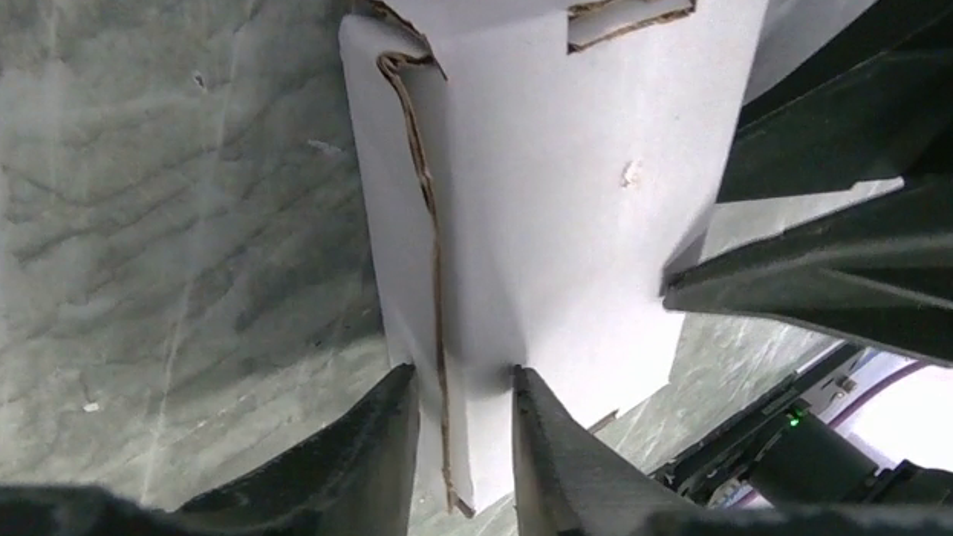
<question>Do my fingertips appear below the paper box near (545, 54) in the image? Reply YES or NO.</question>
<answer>YES</answer>
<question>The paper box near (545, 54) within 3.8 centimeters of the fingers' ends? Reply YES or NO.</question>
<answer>NO</answer>
